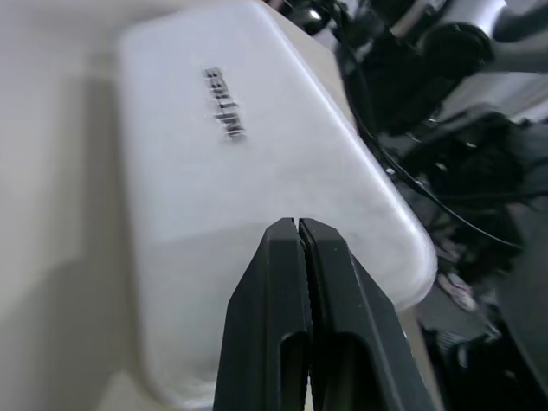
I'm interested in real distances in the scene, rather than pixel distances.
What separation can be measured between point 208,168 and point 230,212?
2.0 centimetres

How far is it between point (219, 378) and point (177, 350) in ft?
0.118

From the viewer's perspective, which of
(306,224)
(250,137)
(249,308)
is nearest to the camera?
(249,308)

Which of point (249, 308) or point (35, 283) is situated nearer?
point (249, 308)

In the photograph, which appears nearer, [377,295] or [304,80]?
[377,295]

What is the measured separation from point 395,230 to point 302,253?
43mm

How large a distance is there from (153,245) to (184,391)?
0.042m

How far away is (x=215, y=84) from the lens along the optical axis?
14.4 cm

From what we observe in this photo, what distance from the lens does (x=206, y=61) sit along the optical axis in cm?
15.4

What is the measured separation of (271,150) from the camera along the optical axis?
0.123 metres

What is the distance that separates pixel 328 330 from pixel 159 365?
5.1 cm

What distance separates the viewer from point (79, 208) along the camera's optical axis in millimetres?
144

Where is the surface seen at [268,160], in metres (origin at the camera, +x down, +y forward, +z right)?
(-0.016, 0.120, -0.002)

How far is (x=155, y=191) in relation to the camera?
116 mm

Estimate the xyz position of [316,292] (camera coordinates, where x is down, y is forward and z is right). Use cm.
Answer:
(1.7, 6.6, 0.8)

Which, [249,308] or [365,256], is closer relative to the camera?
[249,308]

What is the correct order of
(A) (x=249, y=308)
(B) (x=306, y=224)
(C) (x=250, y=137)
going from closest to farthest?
(A) (x=249, y=308) → (B) (x=306, y=224) → (C) (x=250, y=137)

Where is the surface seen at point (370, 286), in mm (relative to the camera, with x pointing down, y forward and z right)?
(16, 68, 19)

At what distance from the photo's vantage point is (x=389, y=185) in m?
0.114

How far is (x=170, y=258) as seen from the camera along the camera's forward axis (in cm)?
10.1

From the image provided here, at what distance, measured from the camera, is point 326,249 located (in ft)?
0.243

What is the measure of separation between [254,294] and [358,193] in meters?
0.060

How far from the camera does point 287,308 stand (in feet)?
0.200
